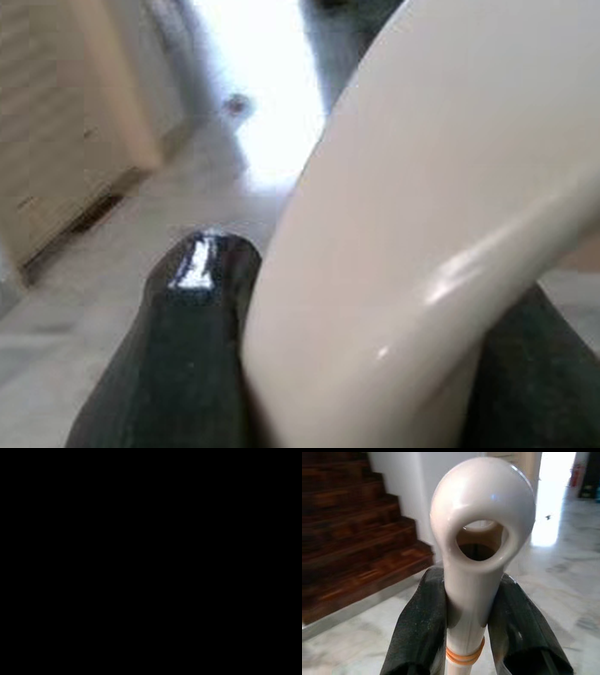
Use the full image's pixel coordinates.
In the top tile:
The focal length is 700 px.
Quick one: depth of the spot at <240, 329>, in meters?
0.067 m
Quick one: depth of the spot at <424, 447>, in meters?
0.060 m
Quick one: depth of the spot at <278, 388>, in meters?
0.061 m
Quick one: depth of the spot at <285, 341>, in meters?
0.060 m
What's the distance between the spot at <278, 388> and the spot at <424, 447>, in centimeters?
1.4 cm
